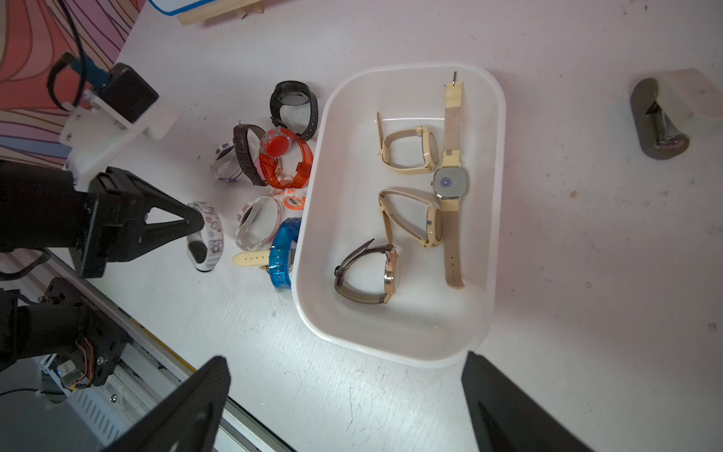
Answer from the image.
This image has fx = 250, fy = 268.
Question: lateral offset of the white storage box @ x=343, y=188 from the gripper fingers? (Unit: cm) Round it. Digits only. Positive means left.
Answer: 1

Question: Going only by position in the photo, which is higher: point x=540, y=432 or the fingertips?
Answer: the fingertips

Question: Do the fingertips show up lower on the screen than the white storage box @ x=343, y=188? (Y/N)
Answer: Y

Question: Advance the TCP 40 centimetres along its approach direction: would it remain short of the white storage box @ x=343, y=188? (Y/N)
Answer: N

